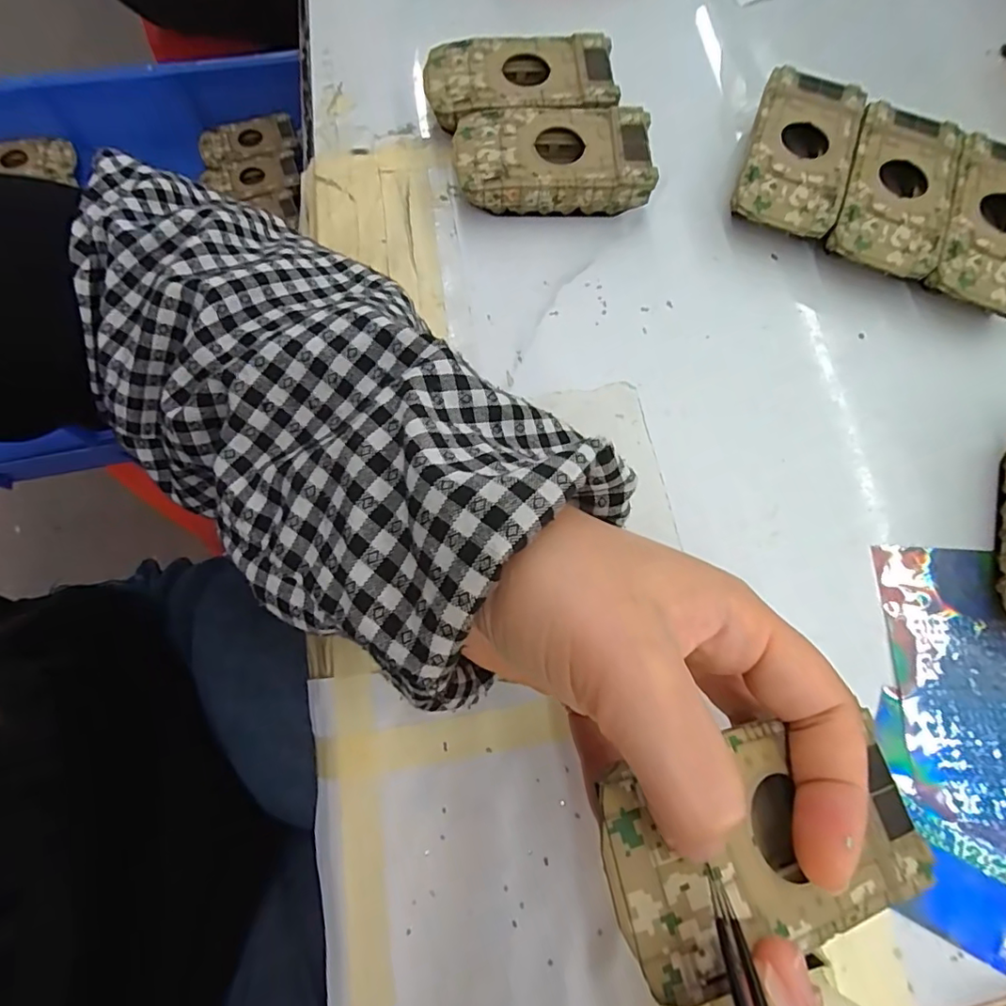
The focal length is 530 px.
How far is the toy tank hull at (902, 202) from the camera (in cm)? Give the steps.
Endpoints: (922, 117), (876, 269)
Actual size ~ 8.2 cm
Size in the image = sqrt((922 - 876)**2 + (269 - 117)**2) = 159 px
Distance = focal length * actual size / size in the image = 530 * 8.2 / 159 = 27.3 cm
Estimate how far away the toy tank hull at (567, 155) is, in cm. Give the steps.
Endpoints: (454, 169), (655, 166)
Actual size ~ 10.3 cm
Size in the image = sqrt((655 - 454)**2 + (169 - 166)**2) = 201 px
Distance = focal length * actual size / size in the image = 530 * 10.3 / 201 = 27.2 cm
